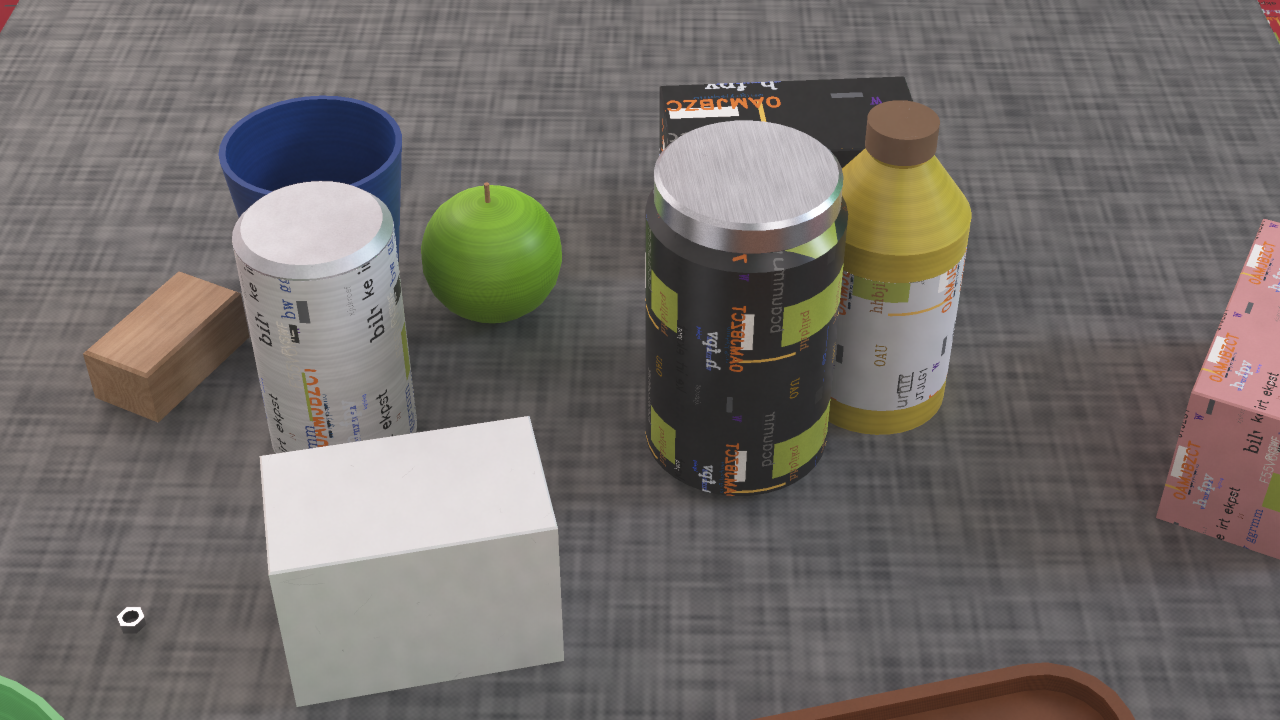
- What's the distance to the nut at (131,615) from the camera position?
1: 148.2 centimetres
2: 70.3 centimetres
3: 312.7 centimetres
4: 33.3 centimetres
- 2
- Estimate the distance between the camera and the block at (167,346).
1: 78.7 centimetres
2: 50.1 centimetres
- 1
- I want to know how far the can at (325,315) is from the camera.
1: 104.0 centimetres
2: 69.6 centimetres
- 2
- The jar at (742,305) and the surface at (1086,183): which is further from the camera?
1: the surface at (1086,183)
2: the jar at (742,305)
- 1
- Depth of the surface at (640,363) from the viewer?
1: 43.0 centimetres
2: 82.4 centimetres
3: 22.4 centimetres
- 2
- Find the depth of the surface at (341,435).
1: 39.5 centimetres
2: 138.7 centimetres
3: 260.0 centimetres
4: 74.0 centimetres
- 4
